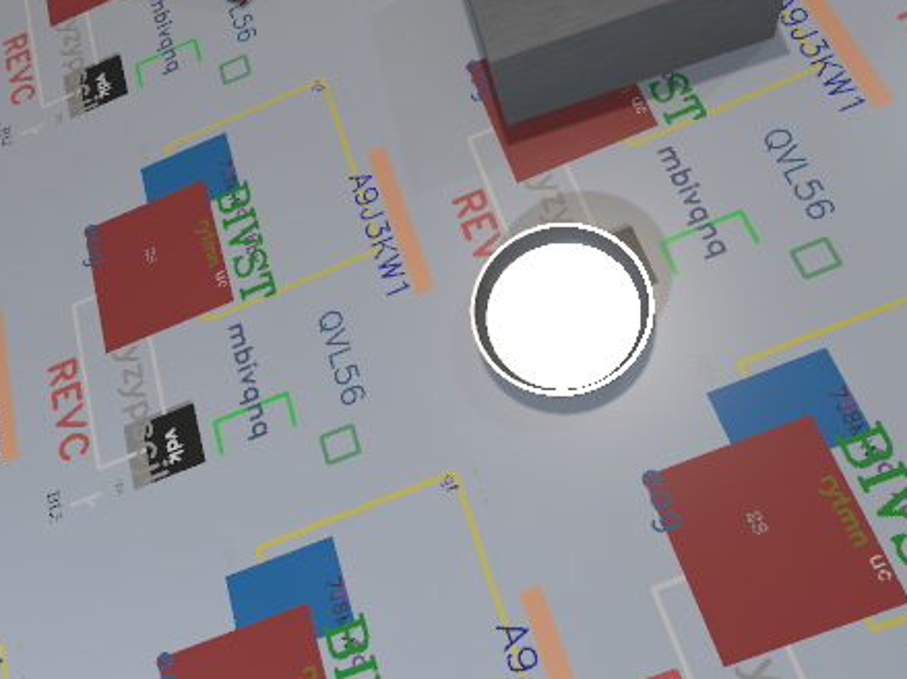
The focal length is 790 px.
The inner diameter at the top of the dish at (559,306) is 7.4 centimeters.
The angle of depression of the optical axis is 69°.
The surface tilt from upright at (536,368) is 90°.
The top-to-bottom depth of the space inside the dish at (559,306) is 1.1 centimeters.
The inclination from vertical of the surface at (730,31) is 0°.
